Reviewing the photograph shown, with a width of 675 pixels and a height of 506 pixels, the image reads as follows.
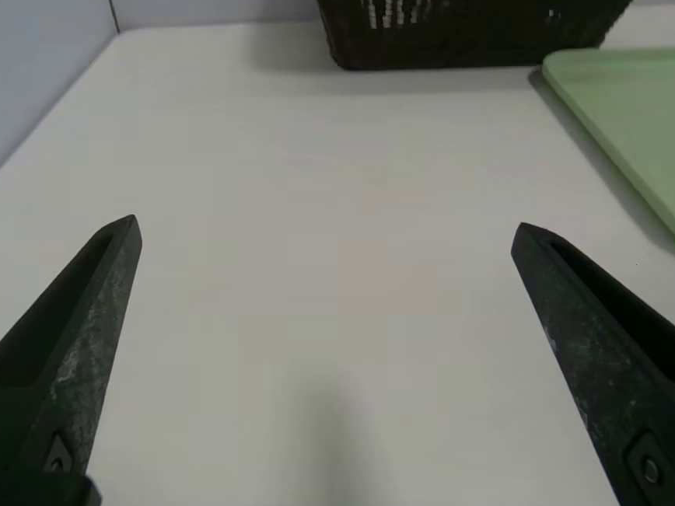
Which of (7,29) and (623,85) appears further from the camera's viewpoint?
(623,85)

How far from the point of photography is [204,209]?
30.9 cm

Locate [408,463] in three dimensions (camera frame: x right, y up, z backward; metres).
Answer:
(0.026, -0.079, -0.190)

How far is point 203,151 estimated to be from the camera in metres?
0.361

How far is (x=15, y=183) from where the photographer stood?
33.1 cm

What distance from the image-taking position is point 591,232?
0.292m

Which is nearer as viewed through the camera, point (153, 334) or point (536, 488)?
point (536, 488)

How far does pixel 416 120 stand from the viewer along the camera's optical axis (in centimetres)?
39.4

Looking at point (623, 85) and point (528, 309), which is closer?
point (528, 309)

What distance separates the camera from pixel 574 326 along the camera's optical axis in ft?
0.335

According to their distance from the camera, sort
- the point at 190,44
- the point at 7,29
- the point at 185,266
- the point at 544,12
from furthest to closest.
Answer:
the point at 190,44
the point at 544,12
the point at 7,29
the point at 185,266

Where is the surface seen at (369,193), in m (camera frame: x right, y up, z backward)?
(0.019, 0.038, -0.321)

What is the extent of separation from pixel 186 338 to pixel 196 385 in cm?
2.8

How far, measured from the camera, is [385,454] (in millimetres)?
193

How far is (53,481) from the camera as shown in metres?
0.056

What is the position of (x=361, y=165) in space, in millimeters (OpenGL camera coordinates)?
(16, 60, -347)

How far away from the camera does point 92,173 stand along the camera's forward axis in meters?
0.341

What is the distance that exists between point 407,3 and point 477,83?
0.091 metres

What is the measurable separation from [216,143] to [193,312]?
171 millimetres

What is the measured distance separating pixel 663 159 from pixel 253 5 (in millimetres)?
441

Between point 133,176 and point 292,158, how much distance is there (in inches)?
4.42

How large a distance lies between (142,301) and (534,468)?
18.9 cm

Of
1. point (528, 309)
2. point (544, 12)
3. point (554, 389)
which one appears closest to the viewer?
point (554, 389)
